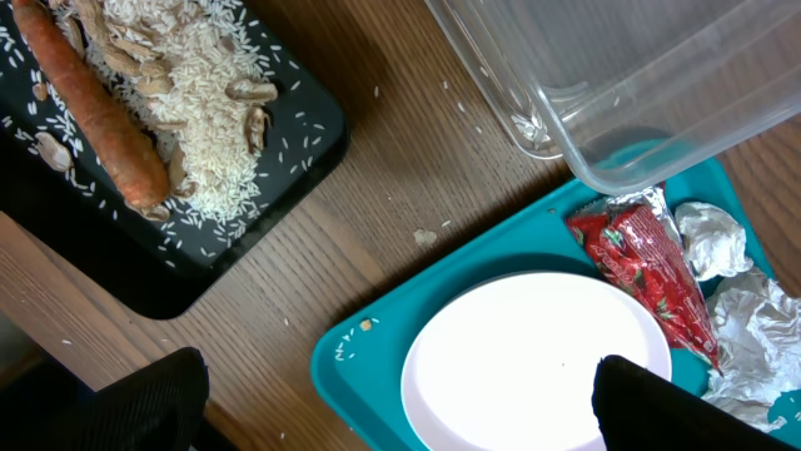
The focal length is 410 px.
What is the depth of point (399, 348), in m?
0.303
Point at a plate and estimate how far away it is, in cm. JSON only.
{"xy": [507, 351], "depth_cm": 29.5}
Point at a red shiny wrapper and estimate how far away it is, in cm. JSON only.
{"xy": [627, 238], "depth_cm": 23.6}
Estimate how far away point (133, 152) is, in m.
0.228
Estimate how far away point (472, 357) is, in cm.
29.7
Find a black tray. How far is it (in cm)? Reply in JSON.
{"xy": [107, 244], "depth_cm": 26.7}
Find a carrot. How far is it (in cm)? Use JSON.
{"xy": [120, 144], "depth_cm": 22.5}
